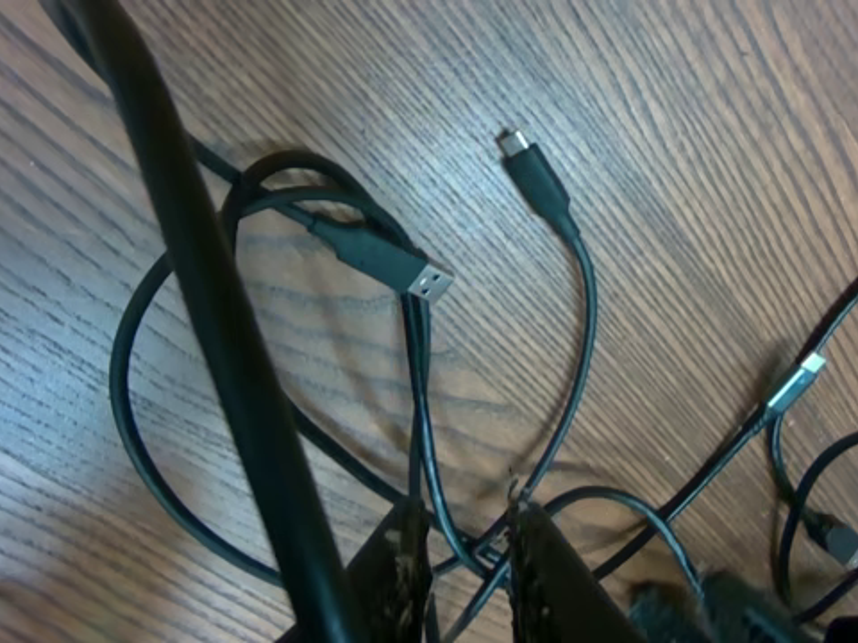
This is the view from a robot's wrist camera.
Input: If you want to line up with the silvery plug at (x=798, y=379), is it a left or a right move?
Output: right
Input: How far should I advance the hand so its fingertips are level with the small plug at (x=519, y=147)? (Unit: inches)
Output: 4.9
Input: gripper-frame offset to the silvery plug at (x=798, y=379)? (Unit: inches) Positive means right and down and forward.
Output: [5.5, 2.3, 5.6]
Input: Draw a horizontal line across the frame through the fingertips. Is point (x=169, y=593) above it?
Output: no
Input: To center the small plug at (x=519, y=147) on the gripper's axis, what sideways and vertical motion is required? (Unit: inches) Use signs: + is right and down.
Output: [0.6, -1.6]
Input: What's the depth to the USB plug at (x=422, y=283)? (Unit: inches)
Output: 7.7
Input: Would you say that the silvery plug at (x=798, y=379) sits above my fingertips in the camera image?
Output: yes
